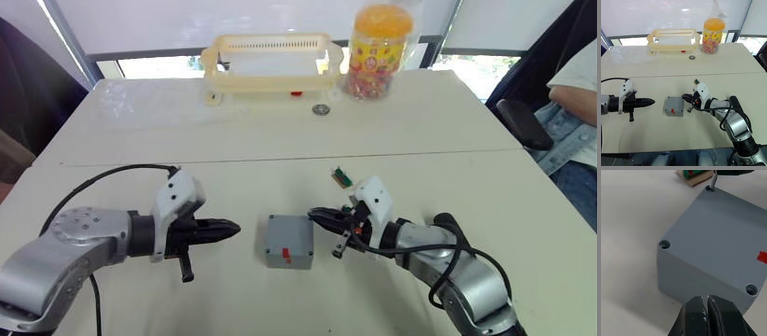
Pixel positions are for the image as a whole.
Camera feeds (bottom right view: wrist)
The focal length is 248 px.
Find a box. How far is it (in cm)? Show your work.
Pixel: (722, 253)
Opposite edges: (668, 230), (766, 276)
Apparent size = sqrt((766 - 668)^2 + (276 - 230)^2) = 108 px
Actual size ≈ 6.9 cm
Depth = focal length * actual size / apparent size = 248 * 6.9 / 108 = 15.8 cm
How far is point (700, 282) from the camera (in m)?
0.162
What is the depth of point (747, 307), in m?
0.156
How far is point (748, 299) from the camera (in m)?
0.149
